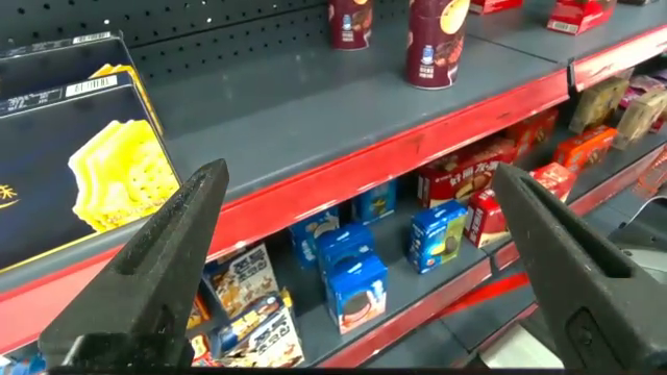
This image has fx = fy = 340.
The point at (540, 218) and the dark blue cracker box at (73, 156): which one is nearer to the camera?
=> the point at (540, 218)
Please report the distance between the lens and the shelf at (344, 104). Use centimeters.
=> approximately 39.8 centimeters
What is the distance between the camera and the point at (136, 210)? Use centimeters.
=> approximately 26.9 centimeters
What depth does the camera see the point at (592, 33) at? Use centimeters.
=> approximately 51.6 centimeters
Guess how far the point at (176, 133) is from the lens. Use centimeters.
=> approximately 37.1 centimeters
